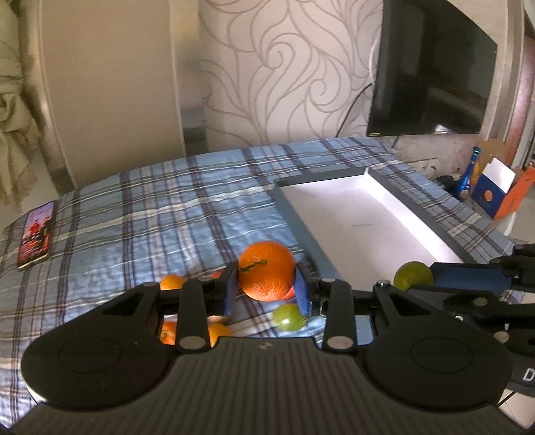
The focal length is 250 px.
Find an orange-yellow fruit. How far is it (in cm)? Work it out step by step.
Position in the image: (266, 266)
Edges: (265, 301), (267, 241)
Span in the image = √((267 - 265)² + (301 - 241)²) = 60 px
Physical span ≈ 3.6 cm
Depth = focal length · physical span / span in the image = 250 · 3.6 / 60 = 15.0 cm
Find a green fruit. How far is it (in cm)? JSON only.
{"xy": [288, 318], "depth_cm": 21.1}
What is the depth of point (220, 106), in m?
0.551
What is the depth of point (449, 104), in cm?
72.5
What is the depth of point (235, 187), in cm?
40.8
